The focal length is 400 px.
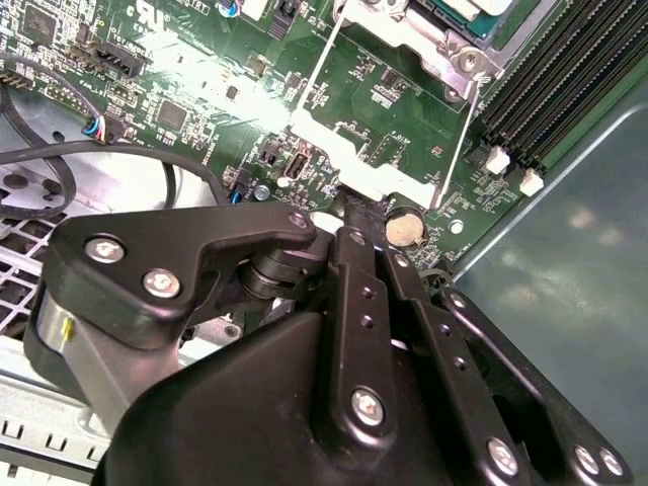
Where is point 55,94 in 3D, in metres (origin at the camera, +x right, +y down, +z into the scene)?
(-0.118, -0.065, 0.175)

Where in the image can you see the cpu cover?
[340,151]

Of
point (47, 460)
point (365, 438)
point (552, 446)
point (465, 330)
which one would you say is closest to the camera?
point (365, 438)

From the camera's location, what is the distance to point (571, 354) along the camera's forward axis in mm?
174

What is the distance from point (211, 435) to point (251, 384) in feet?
0.038

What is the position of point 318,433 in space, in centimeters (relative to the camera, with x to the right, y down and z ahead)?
(-0.1, 3.0, 6.2)

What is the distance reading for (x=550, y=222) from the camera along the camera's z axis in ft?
0.587

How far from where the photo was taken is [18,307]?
168 millimetres

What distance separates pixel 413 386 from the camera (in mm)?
83

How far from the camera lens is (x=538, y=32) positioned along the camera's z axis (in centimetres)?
15.5

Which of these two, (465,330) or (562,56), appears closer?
(465,330)

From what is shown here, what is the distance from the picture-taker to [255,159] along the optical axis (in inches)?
7.50

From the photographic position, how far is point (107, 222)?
7.8cm

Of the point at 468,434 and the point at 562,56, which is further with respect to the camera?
the point at 562,56

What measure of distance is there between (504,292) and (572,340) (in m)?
0.033

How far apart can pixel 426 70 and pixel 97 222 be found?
0.135 meters

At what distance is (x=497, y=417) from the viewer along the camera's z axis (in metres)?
0.074

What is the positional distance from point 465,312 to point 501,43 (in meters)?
0.111
